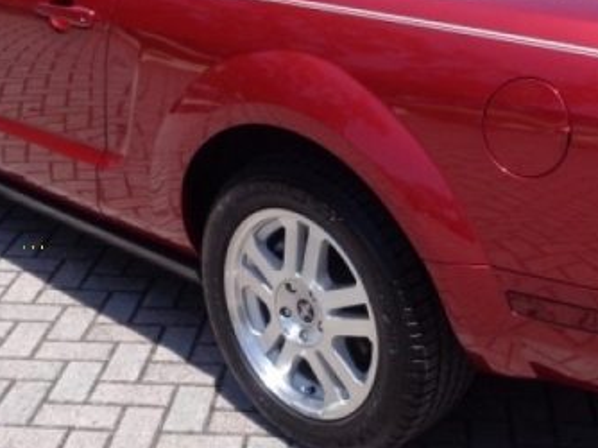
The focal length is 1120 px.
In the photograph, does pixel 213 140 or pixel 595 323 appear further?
pixel 213 140

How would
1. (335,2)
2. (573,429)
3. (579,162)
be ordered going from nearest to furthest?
(579,162) < (335,2) < (573,429)

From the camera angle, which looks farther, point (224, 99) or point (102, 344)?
point (102, 344)

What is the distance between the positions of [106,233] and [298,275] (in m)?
0.92

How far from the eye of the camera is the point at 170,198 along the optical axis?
3175mm

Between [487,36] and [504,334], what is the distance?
65 cm

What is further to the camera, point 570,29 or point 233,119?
point 233,119

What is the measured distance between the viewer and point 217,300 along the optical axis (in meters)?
3.13

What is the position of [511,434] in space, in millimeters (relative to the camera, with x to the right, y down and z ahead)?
(592, 585, 3114)

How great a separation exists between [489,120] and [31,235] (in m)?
2.67

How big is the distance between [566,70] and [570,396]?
1406mm

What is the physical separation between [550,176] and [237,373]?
1.27 m

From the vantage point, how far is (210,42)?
2878mm

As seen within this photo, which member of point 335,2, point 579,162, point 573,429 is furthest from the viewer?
point 573,429

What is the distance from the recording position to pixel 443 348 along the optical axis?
2.65 m

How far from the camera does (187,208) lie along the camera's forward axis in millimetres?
3172

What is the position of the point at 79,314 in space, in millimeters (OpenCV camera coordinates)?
(-734, 301, 3850)

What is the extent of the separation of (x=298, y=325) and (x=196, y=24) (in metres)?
0.83

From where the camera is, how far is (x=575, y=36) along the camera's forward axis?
86.5 inches

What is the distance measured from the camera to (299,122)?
8.70 ft

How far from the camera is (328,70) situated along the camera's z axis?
259 cm

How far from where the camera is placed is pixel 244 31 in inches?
110

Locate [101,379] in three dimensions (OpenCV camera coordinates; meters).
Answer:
(-0.59, 0.46, 3.44)
